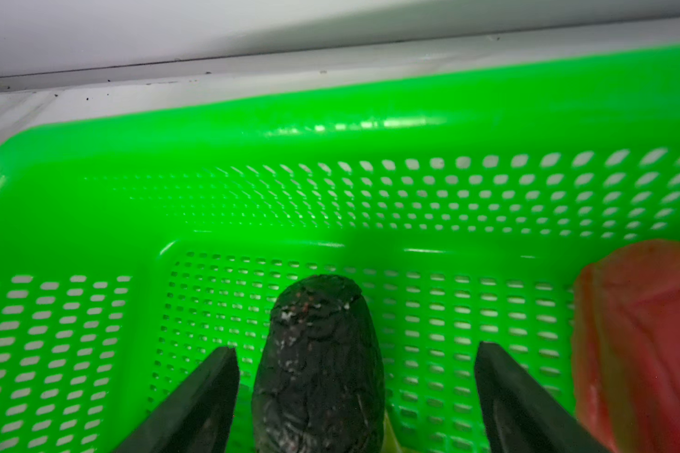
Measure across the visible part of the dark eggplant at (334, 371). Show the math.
Actual size ≈ 4.9 cm
Opposite edges: (257, 371), (383, 371)
Size in pixels = 383 - 257 = 126 px
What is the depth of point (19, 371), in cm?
16.3
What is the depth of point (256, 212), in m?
0.162
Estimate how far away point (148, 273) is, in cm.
21.4
